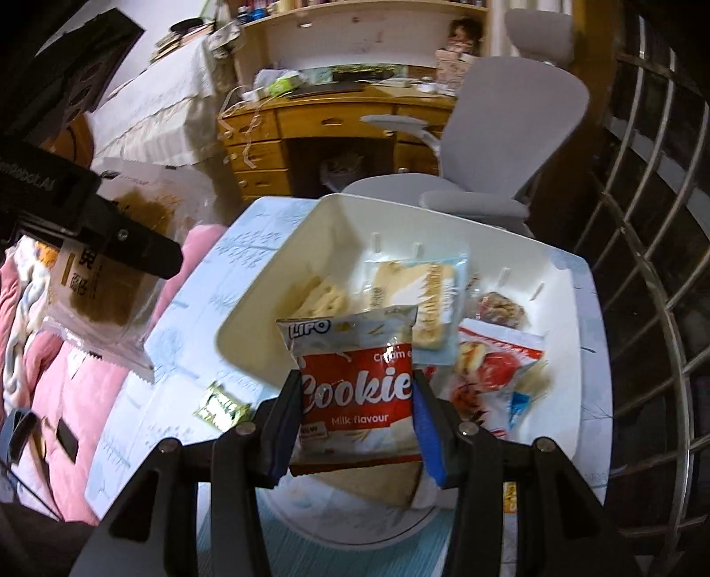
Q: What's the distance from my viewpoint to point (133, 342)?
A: 10.8 centimetres.
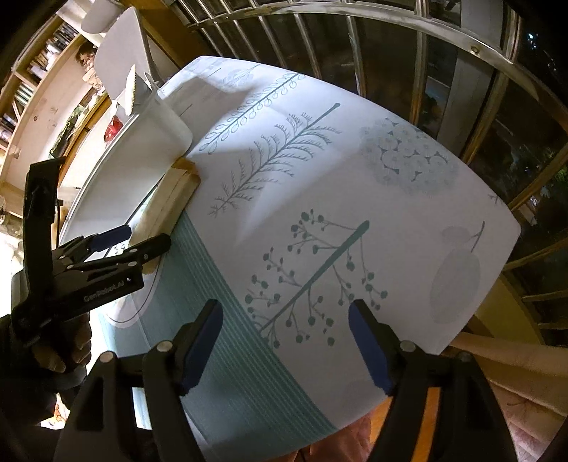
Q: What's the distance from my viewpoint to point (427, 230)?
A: 12.7 centimetres.
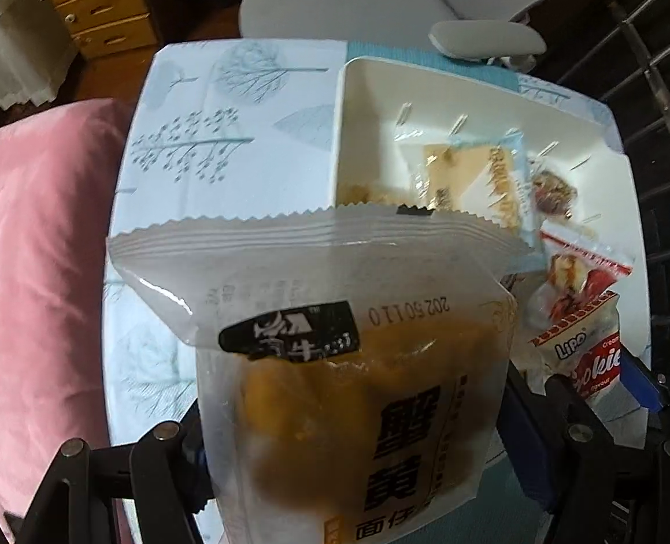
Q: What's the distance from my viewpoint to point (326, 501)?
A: 7.0 centimetres.
